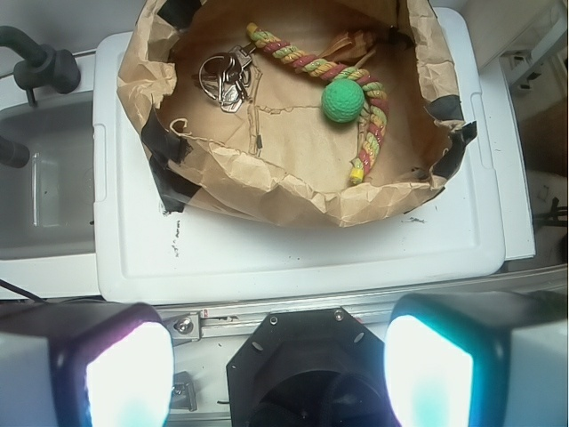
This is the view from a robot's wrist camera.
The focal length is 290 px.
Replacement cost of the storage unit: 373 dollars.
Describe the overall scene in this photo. An open brown paper bag with black tape on its edges sits on a white plastic surface, holding a multicoloured rope with a green ball and a bunch of keys. A grey sink with a dark faucet is on the left. Parts of the gripper, with two brightly glowing areas, show along the bottom.
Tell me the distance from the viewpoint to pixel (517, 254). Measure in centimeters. 30.5 centimetres.
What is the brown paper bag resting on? The brown paper bag is resting on a white plastic surface that looks like a lid.
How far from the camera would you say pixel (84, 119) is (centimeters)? 34.6 centimetres.
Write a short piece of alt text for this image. Rope toy and keys in a paper bag
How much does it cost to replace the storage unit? Replacing the storage unit costs 373 dollars.
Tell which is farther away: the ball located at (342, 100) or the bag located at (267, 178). The ball.
